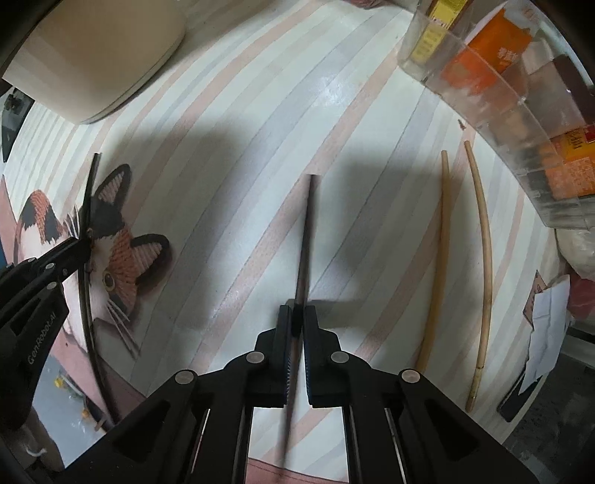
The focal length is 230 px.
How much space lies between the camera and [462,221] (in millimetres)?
131

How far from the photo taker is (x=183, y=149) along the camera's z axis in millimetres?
123

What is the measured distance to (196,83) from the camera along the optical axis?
0.121 meters

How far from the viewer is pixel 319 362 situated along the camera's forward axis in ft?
0.262

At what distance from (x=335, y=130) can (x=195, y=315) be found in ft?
0.464

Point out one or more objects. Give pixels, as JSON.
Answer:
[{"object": "clear plastic organizer", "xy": [521, 111]}]

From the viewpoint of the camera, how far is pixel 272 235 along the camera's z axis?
126 mm

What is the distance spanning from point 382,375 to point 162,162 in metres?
0.165

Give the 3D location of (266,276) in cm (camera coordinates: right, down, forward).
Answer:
(-1.6, 1.3, 12.7)

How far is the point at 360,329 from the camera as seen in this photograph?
130 millimetres

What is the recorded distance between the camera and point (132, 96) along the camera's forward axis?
11.9 cm

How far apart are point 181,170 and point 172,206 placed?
23 mm

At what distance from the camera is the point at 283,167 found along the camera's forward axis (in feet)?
0.412

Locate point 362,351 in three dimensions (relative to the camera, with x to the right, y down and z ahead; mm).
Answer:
(41, 61, 130)

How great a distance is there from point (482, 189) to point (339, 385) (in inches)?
6.76
